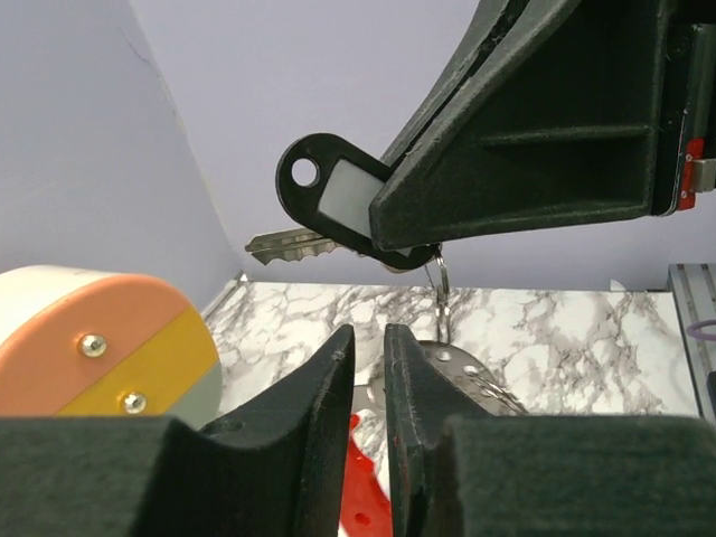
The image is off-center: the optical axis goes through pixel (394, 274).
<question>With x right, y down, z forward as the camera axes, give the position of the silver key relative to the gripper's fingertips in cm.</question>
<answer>-1.9, -2.7, -2.7</answer>
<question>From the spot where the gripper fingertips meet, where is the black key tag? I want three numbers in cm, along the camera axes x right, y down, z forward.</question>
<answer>-0.7, -3.8, -2.8</answer>
